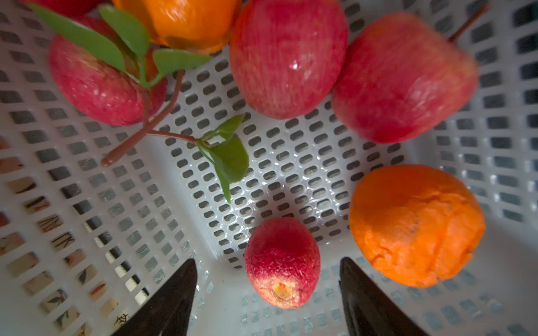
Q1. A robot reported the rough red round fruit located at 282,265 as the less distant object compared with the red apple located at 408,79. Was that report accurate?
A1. no

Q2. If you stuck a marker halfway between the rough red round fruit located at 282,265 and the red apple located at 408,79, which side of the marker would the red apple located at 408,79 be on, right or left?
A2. right

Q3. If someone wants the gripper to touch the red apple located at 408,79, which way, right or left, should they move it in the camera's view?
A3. right

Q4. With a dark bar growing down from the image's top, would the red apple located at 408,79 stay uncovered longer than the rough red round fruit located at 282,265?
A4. no

